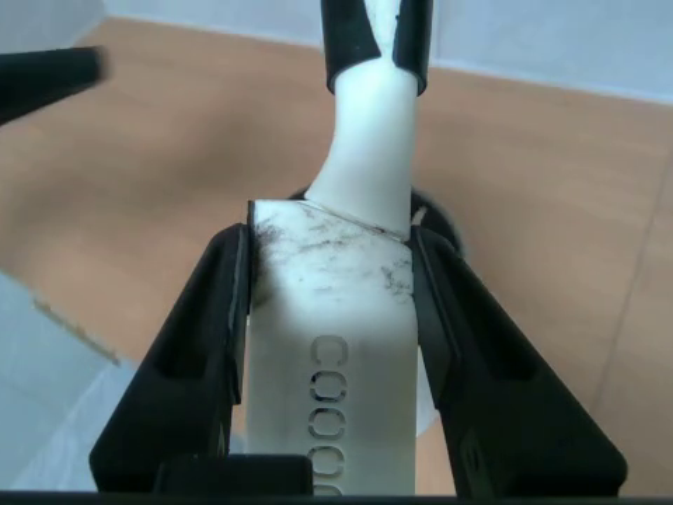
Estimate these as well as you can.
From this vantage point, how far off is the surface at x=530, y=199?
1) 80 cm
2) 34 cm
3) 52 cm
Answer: 3) 52 cm
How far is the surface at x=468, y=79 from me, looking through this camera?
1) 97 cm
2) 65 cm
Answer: 2) 65 cm
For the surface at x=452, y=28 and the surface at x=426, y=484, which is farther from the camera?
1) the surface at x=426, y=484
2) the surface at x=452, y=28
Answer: 2) the surface at x=452, y=28
